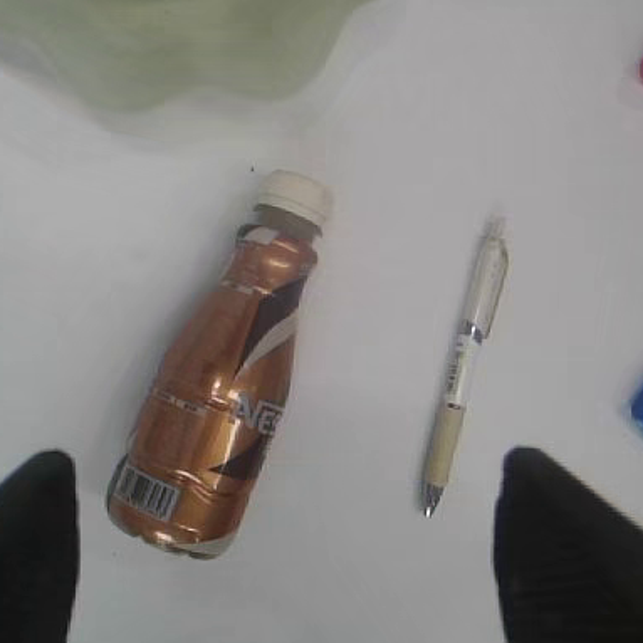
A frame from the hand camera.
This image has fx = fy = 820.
1. Does a leftward nudge carry the coffee bottle at (219, 378) toward the centre or away from the centre of the image?
[A] away from the centre
[B] toward the centre
[A]
2. Suppose a robot drags the coffee bottle at (219, 378) a little to the left. Relative to the image, is that away from the centre or toward the centre?
[A] away from the centre
[B] toward the centre
[A]
